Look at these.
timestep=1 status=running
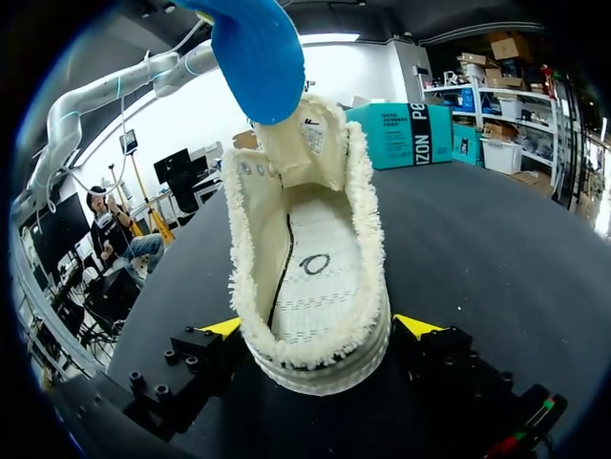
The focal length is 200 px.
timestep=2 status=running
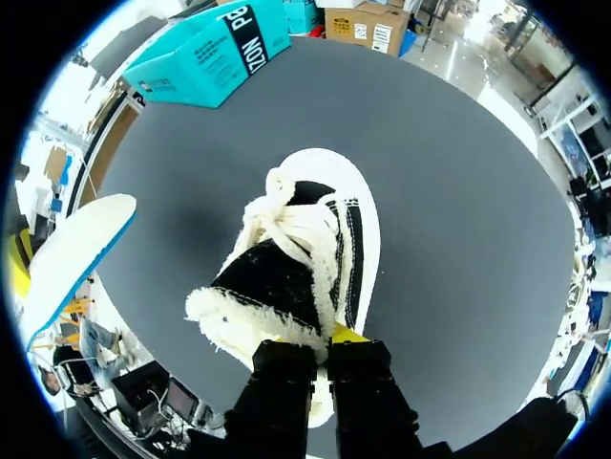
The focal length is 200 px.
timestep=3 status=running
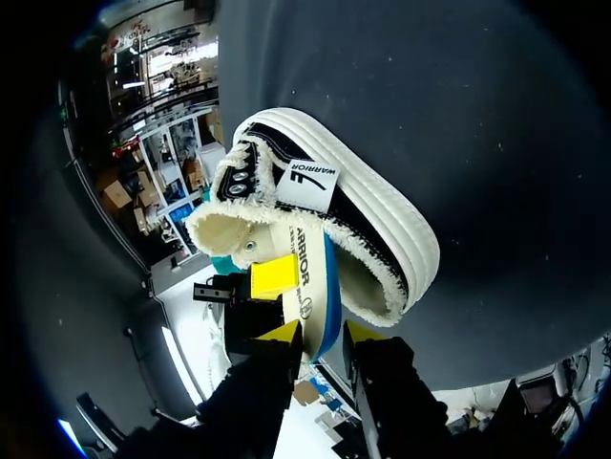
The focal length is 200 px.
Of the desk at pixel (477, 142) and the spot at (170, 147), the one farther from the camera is the spot at (170, 147).
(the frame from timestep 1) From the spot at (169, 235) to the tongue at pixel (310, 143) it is 10 ft.
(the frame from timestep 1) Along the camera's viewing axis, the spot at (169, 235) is 8 ft out.
